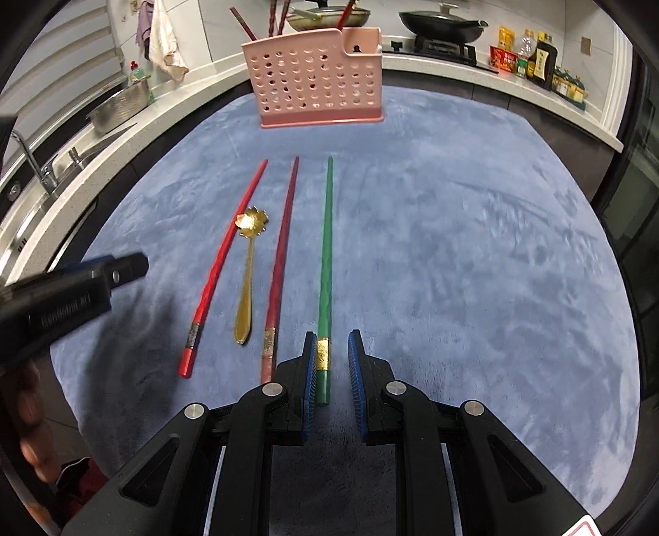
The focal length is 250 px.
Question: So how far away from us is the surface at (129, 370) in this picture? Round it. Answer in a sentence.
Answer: The distance between the lens and the surface at (129, 370) is 6 inches.

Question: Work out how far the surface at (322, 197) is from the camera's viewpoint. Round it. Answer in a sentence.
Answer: By my estimate, the surface at (322, 197) is 9 inches from the camera.

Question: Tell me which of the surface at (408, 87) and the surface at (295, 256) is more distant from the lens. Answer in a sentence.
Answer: As for the surface at (408, 87) and the surface at (295, 256), the farther away is the surface at (408, 87).

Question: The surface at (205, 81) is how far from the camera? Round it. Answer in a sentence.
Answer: The camera sees the surface at (205, 81) at a depth of 22 inches.

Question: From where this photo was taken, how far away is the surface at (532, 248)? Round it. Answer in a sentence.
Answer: The surface at (532, 248) has a depth from the camera of 7 inches.

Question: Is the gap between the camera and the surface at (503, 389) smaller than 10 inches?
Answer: yep

